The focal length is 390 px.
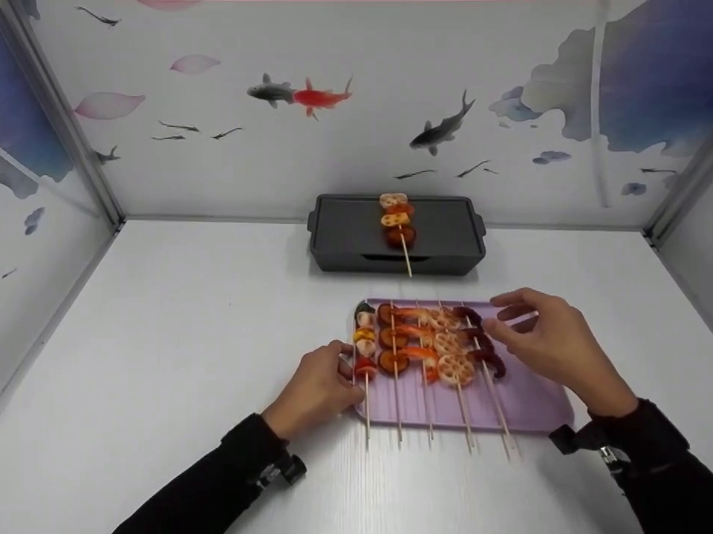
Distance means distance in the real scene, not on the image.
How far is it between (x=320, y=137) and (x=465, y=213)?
1.057ft

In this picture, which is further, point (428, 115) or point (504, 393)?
point (428, 115)

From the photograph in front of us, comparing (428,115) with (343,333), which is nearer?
(343,333)

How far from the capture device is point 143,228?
33.46 inches

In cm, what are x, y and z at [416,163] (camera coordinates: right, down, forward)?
(12.1, -20.9, 81.1)

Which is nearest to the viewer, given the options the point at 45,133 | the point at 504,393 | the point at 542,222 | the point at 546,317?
the point at 546,317

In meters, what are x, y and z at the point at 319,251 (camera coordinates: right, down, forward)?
(-0.067, -0.028, 0.708)

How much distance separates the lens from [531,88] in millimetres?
708

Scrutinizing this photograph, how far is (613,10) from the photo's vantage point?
2.065 ft

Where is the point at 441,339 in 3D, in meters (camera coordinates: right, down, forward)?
(0.133, 0.115, 0.639)

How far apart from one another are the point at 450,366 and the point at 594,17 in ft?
1.88

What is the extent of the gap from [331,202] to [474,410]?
0.46 m

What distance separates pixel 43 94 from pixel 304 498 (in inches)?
31.73

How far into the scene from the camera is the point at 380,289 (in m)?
0.74

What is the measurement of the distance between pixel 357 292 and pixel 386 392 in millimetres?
201

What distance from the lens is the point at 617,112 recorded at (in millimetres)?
736

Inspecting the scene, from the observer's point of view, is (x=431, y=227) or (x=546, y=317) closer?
(x=546, y=317)

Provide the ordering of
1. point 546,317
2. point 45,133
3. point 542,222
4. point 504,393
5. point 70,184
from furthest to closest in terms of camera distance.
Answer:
point 542,222 > point 70,184 > point 45,133 > point 504,393 > point 546,317

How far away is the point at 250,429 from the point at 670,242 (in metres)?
0.91

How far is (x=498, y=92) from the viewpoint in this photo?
716mm

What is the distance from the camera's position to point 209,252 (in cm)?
79.0

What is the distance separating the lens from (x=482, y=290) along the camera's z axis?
743 millimetres

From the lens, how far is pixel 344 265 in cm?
72.7
